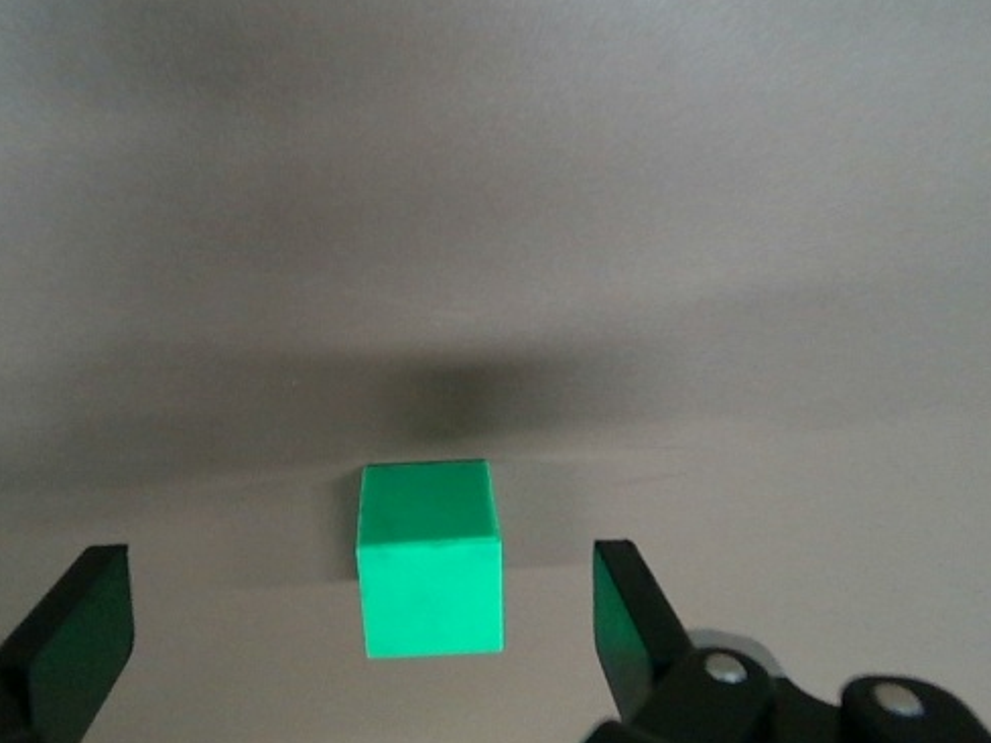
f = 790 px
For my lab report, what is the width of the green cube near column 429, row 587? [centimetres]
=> 3.5 cm
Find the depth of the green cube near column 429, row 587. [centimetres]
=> 19.2 cm
